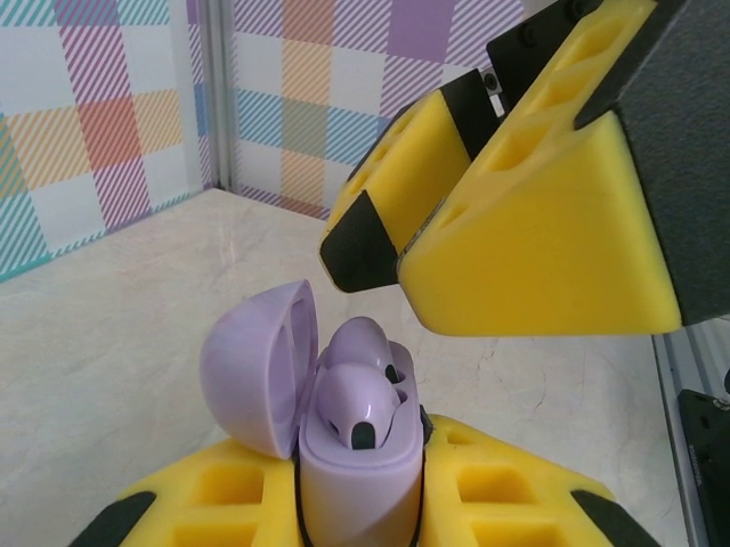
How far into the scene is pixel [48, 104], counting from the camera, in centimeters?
Approximately 53.8 cm.

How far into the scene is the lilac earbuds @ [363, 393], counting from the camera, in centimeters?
Approximately 6.9 cm.

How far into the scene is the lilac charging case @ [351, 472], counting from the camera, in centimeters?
Approximately 6.2 cm.

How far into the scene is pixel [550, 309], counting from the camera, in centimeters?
Approximately 6.9 cm.

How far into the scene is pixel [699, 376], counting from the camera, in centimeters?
Approximately 49.2 cm.

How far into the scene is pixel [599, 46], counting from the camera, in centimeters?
Approximately 7.7 cm.

